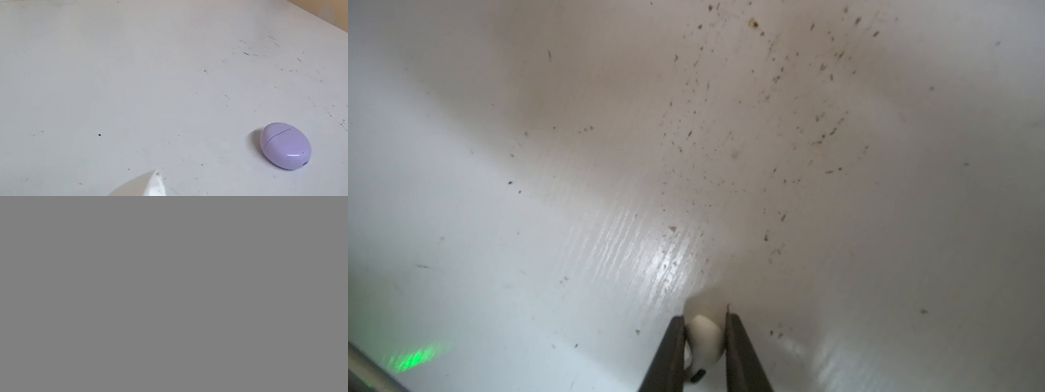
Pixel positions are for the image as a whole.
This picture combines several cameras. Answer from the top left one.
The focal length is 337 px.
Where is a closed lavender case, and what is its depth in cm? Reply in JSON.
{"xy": [286, 147], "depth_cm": 30.5}
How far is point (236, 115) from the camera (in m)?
0.360
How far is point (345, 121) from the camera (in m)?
0.410
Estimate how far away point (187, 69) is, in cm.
40.8
